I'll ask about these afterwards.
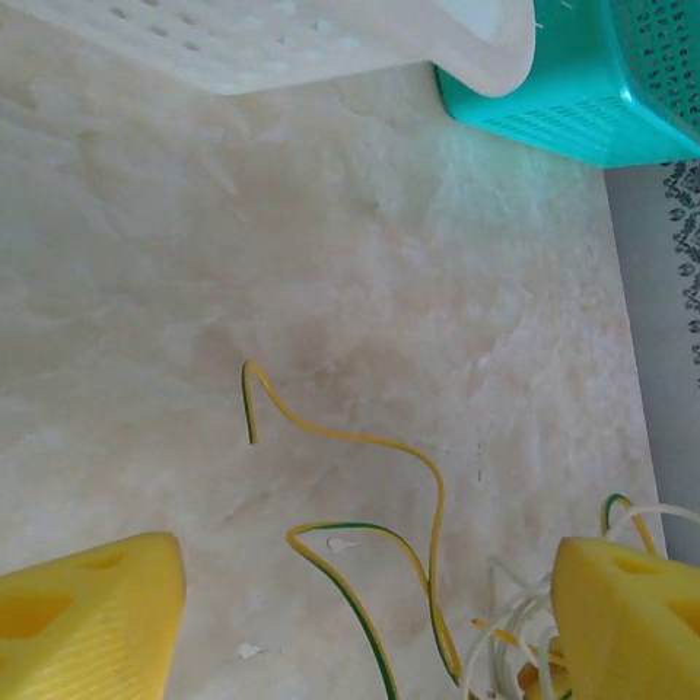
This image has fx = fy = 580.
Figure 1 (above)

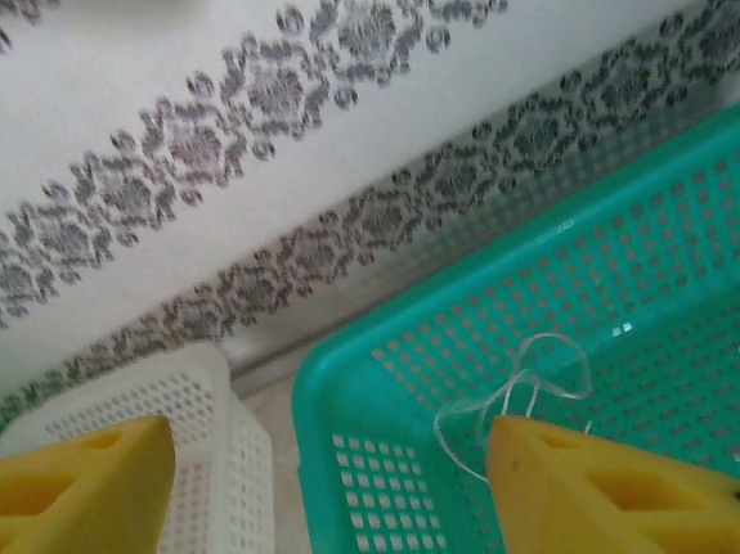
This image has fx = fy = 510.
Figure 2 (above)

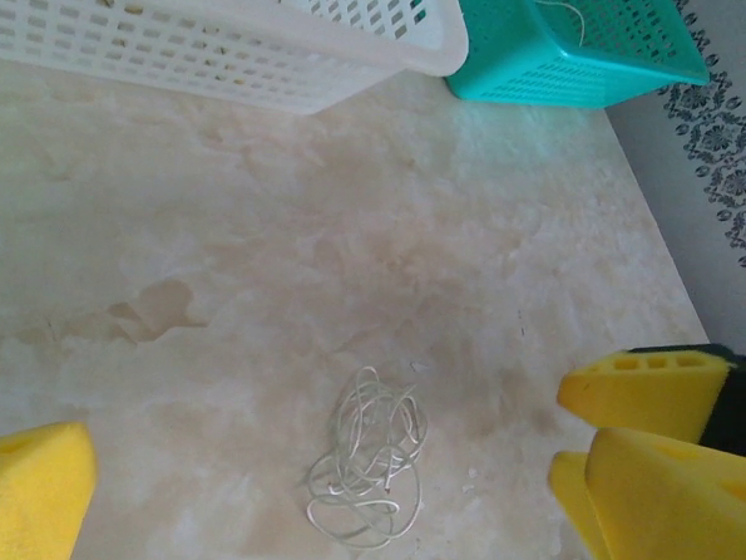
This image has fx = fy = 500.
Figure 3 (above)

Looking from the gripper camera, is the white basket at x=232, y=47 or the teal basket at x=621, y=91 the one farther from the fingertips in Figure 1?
the teal basket
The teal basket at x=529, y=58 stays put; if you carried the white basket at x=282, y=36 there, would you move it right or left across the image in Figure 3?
right
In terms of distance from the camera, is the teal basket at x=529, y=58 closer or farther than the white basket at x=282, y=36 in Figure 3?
farther
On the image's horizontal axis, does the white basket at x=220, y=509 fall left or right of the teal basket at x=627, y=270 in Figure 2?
left
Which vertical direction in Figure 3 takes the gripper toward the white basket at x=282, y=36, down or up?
up
